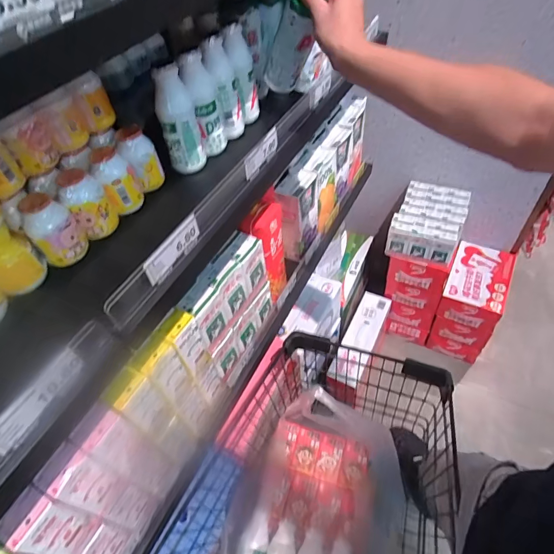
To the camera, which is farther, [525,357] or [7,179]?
[525,357]

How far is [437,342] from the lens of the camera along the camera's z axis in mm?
1443

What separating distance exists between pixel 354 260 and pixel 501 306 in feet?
1.615

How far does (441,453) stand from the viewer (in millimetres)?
651

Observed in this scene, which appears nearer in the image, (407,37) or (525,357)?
(407,37)

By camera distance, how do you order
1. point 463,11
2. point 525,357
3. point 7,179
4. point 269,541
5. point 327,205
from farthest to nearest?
point 525,357, point 463,11, point 327,205, point 269,541, point 7,179

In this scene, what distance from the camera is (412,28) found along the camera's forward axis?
1.062 meters

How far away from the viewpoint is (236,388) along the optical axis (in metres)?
0.723

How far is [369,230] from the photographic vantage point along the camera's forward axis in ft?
4.957

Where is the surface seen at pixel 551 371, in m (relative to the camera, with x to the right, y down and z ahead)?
(1.024, 0.355, 1.408)

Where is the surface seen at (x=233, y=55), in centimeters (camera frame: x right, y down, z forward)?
(-6.4, -32.8, 55.8)

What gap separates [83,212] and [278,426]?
23.24 inches

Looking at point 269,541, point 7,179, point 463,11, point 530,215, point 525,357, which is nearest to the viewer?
point 7,179

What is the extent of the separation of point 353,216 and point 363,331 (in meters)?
0.462

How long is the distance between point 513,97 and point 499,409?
130.7 centimetres

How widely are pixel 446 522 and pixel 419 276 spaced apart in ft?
2.642

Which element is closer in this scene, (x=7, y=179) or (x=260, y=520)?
(x=7, y=179)

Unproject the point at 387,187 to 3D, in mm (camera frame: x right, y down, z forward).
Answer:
(405, -329, 1379)

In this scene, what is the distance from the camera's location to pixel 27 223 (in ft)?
1.357

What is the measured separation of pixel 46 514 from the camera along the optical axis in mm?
391

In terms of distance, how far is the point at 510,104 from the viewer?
0.367m

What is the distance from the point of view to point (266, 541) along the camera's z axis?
665 mm

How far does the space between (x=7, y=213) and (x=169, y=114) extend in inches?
8.91
